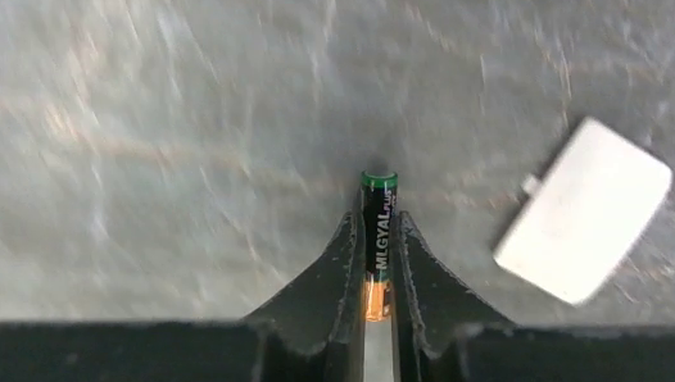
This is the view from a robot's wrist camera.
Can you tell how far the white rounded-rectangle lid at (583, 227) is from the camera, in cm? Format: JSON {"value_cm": 15.6}
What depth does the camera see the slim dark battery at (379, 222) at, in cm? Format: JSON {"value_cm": 13.6}
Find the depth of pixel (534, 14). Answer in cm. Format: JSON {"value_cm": 13.7}
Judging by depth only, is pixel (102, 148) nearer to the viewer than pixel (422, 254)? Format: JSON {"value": false}
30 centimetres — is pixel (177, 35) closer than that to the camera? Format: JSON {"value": true}
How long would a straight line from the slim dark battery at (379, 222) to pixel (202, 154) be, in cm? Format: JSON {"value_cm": 4.9}
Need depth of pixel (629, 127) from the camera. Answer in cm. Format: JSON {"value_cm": 15.0}
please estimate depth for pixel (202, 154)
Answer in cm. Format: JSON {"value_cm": 14.5}
